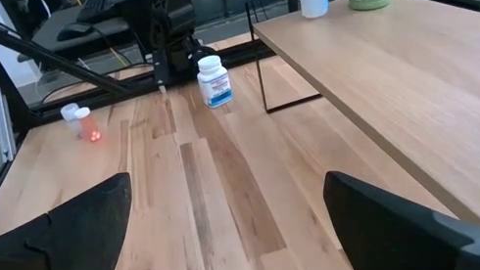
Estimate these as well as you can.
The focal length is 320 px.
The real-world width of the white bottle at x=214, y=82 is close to 5 cm.
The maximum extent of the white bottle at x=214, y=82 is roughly 9 cm.
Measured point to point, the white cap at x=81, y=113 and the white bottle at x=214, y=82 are 24 cm apart.
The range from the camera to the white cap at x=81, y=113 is 55 cm.
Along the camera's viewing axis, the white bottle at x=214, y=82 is 55 cm out.
